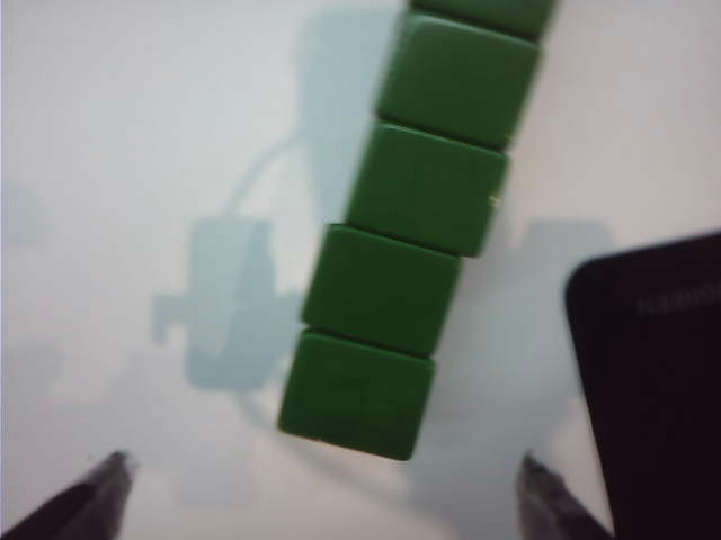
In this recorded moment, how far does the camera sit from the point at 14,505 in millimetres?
205

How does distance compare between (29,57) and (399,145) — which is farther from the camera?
(29,57)

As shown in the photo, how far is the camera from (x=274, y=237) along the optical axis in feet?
0.647

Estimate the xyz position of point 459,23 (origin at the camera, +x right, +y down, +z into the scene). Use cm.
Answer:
(2.6, -7.2, 14.9)

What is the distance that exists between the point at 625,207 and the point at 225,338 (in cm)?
16.2

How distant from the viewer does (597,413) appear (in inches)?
7.75

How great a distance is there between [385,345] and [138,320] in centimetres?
10.5

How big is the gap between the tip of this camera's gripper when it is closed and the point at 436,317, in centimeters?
7.0

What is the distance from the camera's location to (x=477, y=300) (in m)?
0.198

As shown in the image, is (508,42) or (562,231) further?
(562,231)

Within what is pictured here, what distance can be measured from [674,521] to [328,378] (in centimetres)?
15.2

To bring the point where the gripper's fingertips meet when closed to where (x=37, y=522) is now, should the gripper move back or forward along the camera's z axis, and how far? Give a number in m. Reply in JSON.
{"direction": "back", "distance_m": 0.019}

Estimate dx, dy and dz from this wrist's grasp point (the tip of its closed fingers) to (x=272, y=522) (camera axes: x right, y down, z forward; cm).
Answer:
(-3.0, 6.2, 11.0)

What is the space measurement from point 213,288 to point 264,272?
2.1 cm

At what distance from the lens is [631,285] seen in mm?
193

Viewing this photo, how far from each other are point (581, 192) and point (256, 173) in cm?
12.4

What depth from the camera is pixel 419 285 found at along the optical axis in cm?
15.4

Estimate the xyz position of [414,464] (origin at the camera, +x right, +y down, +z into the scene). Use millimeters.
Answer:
(17, 76, 202)

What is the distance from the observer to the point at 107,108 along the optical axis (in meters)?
0.194

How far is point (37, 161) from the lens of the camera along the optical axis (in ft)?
0.642

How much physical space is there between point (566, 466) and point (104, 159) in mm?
214

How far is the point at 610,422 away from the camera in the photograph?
0.646 feet

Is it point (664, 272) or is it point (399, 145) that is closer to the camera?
point (399, 145)

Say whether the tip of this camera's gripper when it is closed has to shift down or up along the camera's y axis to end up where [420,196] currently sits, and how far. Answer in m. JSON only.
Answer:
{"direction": "up", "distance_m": 0.060}

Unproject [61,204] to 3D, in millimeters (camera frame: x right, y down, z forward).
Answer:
(-118, -26, 197)
